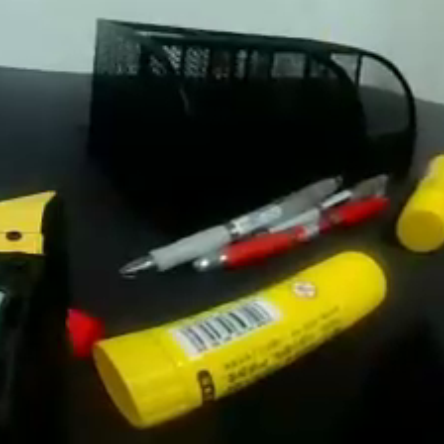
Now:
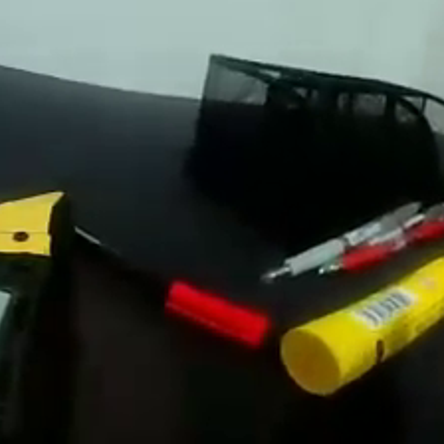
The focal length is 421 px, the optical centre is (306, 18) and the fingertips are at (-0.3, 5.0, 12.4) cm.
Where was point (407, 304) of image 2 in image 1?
[262, 322]
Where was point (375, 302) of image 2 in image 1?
[213, 317]
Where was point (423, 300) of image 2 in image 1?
[293, 315]
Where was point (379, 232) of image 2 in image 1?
[281, 217]
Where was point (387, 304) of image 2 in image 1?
[228, 321]
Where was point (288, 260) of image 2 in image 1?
[153, 252]
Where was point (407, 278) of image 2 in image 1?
[280, 283]
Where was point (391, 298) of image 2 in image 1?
[237, 313]
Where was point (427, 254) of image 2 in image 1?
[338, 245]
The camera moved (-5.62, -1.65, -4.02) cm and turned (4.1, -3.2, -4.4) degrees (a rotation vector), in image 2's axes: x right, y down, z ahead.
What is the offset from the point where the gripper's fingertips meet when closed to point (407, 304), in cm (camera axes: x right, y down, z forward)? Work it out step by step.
Same point in image 1: (262, 322)
Lens distortion: too large to triangulate
Depth: about 13.7 cm
Right of the camera: about 4.1 cm
Down from the camera: about 11.5 cm
Offset = (right, down, depth) - fingertips = (4.1, 11.5, 13.7) - (-0.3, 5.0, 12.4) = (4.4, 6.5, 1.3) cm
If I closed now, would that point be between the fingertips? no
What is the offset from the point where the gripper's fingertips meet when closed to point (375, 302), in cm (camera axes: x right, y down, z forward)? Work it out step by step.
Same point in image 1: (213, 317)
Lens distortion: too large to triangulate
Depth: about 13.6 cm
Right of the camera: about 2.7 cm
Down from the camera: about 11.2 cm
Offset = (right, down, depth) - fingertips = (2.7, 11.2, 13.6) - (-0.3, 5.0, 12.4) = (3.0, 6.2, 1.2) cm
If I closed now, would that point be between the fingertips? no
